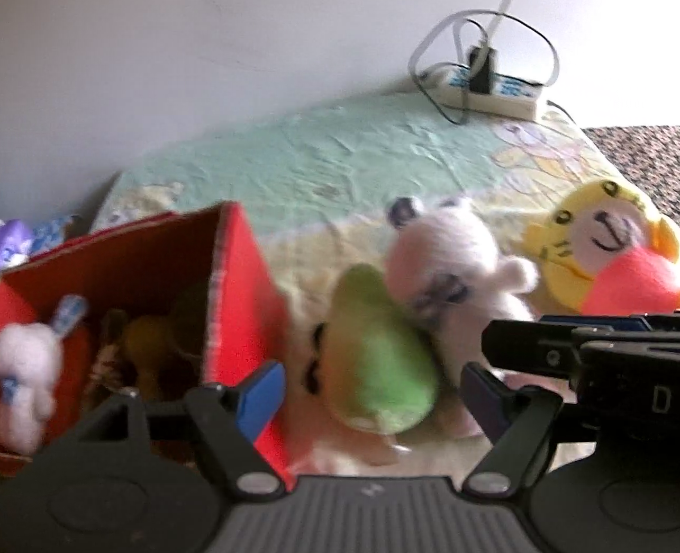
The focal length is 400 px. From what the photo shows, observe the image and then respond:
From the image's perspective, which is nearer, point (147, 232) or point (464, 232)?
point (464, 232)

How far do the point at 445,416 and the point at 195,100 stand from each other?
0.598 m

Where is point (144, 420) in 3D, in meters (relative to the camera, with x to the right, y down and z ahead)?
(-0.047, 0.034, 0.081)

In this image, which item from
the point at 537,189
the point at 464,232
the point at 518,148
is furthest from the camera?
the point at 518,148

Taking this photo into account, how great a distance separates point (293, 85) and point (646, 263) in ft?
1.838

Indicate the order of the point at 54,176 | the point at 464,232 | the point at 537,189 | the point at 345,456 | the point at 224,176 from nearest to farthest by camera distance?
the point at 464,232
the point at 345,456
the point at 537,189
the point at 224,176
the point at 54,176

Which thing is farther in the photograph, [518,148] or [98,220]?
[98,220]

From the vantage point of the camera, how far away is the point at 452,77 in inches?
21.55

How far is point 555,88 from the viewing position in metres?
0.615

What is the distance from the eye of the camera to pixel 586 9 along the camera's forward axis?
0.483m

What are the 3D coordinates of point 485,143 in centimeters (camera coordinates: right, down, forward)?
(19.2, -17.9, 48.0)

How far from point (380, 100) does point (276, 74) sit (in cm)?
17.6

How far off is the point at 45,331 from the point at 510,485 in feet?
1.206

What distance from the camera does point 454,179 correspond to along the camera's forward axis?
442 millimetres

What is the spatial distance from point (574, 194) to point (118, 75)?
0.668m

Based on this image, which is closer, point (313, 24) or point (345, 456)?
point (345, 456)

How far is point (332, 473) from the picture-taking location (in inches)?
10.21

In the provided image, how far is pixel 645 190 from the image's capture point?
0.539m

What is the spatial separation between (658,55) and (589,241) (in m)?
0.713

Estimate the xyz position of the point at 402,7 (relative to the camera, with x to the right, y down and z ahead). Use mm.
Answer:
(88, -415, 500)

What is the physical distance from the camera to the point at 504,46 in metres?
0.552

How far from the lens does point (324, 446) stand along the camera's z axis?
0.273 meters

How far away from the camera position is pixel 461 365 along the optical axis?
0.768 ft
